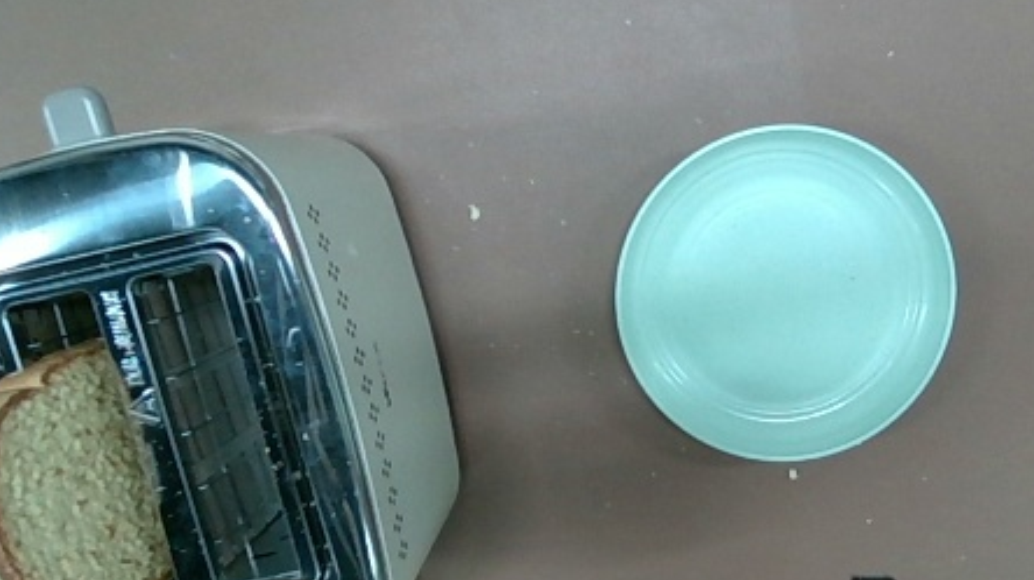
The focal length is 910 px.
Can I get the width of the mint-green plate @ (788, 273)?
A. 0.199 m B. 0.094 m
A

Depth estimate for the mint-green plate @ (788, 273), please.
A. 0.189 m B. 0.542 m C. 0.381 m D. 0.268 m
B

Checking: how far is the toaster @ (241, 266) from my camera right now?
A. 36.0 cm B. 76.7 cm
A

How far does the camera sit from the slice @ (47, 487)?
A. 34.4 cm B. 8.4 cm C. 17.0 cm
A

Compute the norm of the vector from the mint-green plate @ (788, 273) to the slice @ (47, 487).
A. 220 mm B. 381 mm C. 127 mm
B

